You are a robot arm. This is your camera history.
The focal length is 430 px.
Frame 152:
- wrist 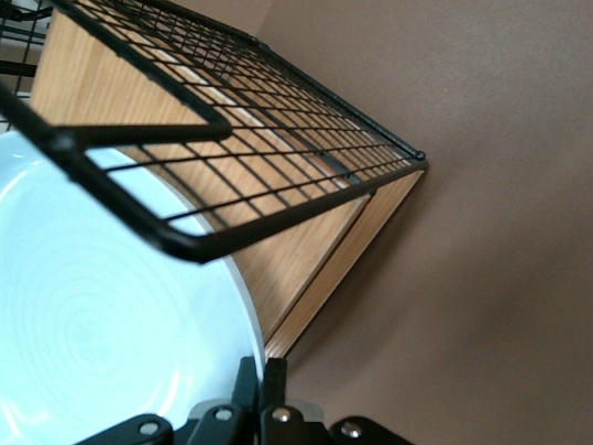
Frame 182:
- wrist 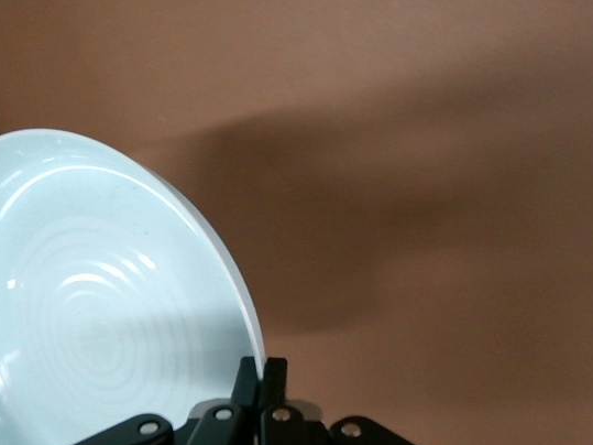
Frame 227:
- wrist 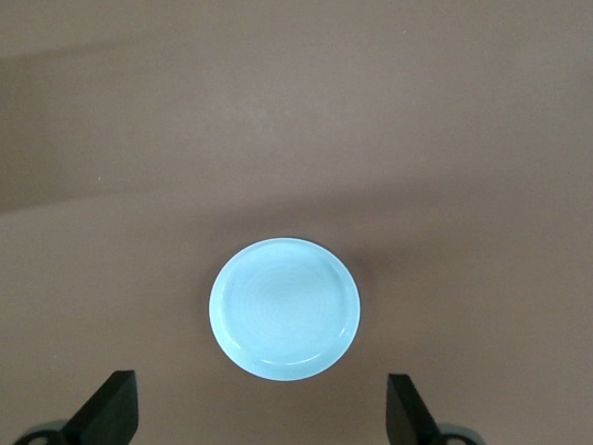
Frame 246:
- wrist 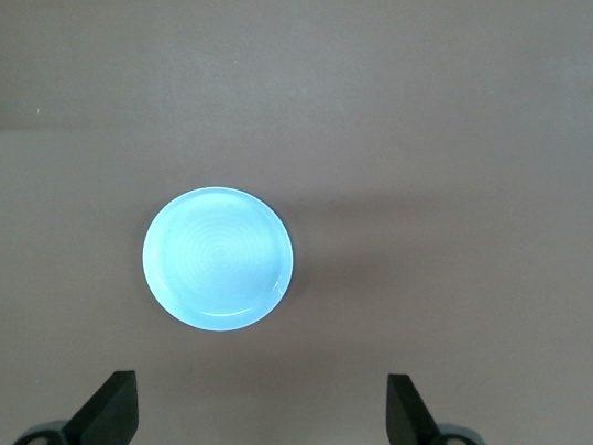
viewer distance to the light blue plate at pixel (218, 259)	54.2cm
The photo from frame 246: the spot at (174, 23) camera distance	49.2cm
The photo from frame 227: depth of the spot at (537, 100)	50.0cm
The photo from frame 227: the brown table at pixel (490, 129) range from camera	50.5cm
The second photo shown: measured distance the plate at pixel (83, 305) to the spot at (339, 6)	24.9cm
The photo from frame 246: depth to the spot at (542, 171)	54.4cm
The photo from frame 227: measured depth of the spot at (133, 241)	52.6cm
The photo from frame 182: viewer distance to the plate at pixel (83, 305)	19.1cm
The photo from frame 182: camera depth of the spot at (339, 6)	29.5cm
